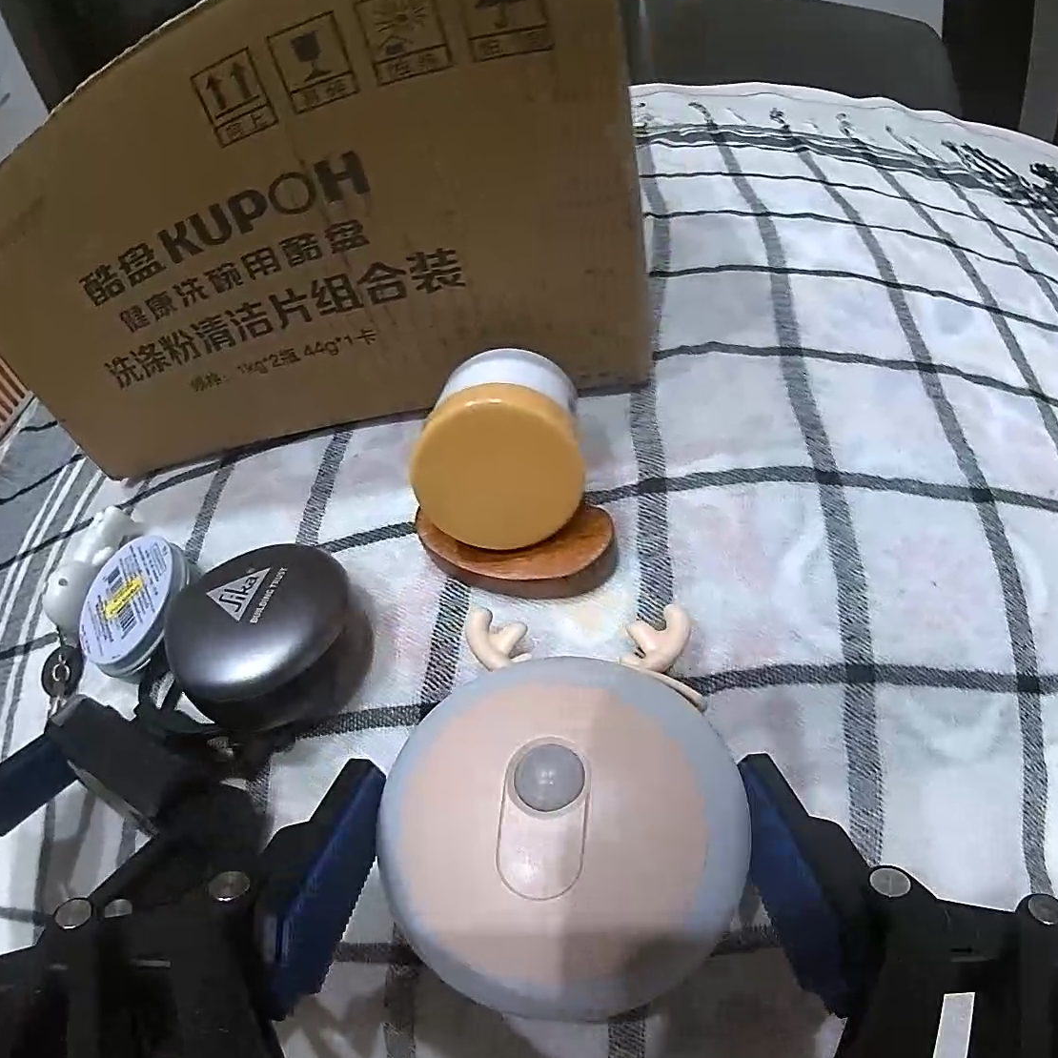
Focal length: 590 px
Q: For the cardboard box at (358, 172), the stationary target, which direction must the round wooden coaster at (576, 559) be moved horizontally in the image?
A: left
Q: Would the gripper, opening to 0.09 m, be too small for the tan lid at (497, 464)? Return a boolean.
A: false
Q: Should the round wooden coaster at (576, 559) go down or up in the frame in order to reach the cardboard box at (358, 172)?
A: up
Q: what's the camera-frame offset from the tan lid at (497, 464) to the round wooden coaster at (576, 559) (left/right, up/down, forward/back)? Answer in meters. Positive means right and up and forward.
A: (+0.018, -0.020, +0.014)
